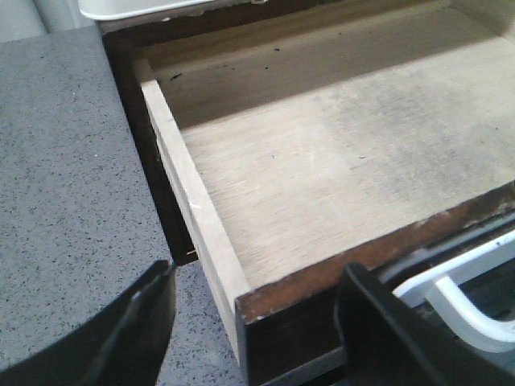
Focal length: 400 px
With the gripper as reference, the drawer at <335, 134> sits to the right.
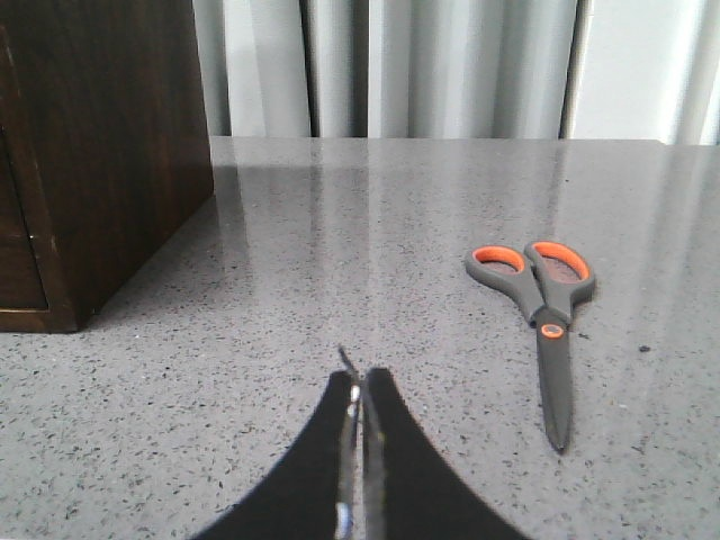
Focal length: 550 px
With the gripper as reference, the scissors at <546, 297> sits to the right.
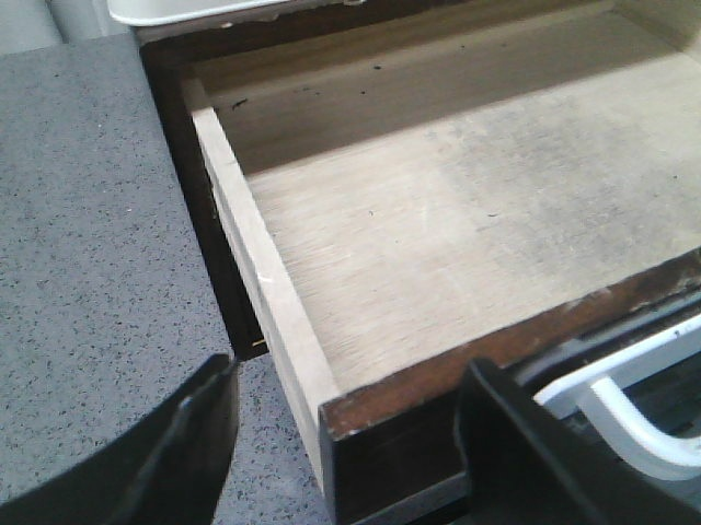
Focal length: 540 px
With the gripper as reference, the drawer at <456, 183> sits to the right.
